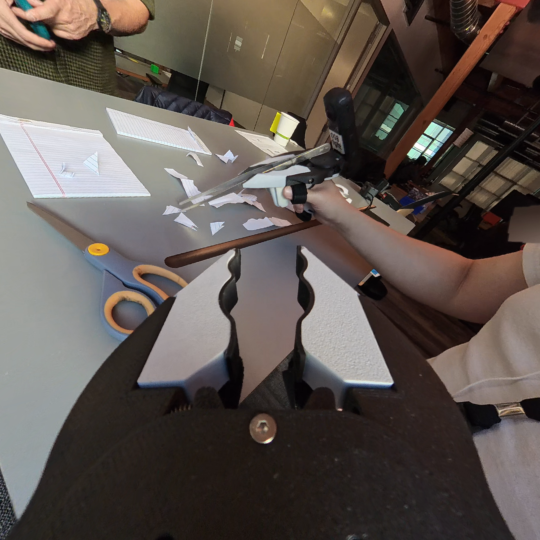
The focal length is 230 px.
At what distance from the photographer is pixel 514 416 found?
0.635ft

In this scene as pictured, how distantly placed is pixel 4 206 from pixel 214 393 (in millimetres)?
323

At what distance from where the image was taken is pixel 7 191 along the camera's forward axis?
245 millimetres

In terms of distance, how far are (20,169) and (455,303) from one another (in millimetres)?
646

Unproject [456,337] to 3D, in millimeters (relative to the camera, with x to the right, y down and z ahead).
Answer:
(1948, 708, 2361)

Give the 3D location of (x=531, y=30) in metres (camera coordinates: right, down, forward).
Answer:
(2.988, -2.734, 2.586)

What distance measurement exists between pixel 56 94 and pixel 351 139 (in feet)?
1.916

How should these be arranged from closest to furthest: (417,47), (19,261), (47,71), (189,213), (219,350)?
(219,350) → (19,261) → (189,213) → (47,71) → (417,47)

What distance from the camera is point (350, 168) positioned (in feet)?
1.206

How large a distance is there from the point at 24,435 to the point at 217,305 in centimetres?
15.3

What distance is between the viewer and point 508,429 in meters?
0.190

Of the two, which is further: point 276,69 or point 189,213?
point 276,69

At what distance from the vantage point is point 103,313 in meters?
0.185

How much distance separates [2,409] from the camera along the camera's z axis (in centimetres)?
13.5

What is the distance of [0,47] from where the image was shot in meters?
0.483

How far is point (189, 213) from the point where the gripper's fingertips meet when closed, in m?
0.251

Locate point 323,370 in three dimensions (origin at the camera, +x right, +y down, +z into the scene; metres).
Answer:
(0.016, 0.029, 0.066)

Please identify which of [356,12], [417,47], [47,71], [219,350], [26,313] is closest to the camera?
[219,350]

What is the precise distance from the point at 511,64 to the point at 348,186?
3769 mm

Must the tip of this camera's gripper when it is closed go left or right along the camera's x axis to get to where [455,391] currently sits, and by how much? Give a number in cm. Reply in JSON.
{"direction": "right", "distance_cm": 20.4}

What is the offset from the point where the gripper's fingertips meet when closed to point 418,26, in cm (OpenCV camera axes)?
(253.2, -412.3, 369.8)

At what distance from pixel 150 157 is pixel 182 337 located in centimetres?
47.5

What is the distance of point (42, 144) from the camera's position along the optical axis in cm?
32.0

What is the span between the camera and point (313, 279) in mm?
103

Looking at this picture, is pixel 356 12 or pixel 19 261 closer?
pixel 19 261

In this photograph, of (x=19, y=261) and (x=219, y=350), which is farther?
(x=19, y=261)

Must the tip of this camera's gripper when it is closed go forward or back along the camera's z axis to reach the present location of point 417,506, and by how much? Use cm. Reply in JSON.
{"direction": "back", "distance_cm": 11.3}
